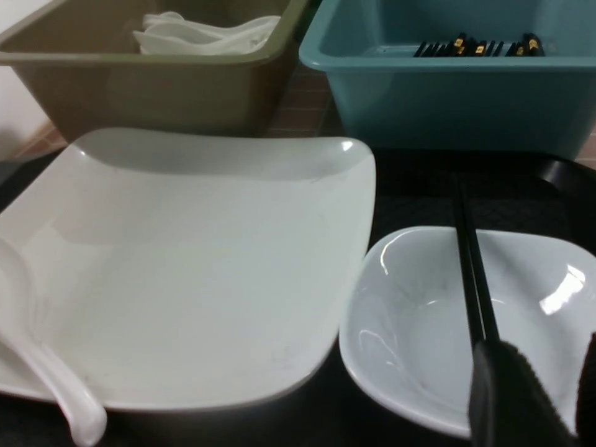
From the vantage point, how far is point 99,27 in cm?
57.5

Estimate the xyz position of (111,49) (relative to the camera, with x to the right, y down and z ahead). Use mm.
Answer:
(-187, -176, 591)

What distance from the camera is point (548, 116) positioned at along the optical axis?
0.375m

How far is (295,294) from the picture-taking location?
32.6 cm

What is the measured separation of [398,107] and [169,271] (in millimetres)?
190

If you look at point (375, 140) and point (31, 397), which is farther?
point (375, 140)

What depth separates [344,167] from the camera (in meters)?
0.408

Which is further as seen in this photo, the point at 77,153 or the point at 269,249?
the point at 77,153

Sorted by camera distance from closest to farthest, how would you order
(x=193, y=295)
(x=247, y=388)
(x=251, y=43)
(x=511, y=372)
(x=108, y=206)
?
(x=511, y=372), (x=247, y=388), (x=193, y=295), (x=108, y=206), (x=251, y=43)

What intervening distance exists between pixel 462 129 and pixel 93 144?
0.934 feet

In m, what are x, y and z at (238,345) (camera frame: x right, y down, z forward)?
(-0.032, 0.065, 0.301)

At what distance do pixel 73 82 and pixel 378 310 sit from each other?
0.944 ft

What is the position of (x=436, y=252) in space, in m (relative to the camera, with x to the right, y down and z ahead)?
(0.079, 0.017, 0.316)

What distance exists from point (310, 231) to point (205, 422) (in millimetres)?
147

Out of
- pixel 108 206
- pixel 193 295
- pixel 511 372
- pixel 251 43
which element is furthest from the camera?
pixel 251 43

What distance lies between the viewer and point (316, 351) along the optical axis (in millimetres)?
268

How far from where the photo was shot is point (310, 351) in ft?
0.893

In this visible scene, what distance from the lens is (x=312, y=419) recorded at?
0.851ft

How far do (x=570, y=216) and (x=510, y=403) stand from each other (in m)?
0.302

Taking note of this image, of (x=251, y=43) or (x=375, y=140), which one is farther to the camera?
(x=251, y=43)

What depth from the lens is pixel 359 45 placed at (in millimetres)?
545

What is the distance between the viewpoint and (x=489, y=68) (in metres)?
0.345

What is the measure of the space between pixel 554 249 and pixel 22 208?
0.346m
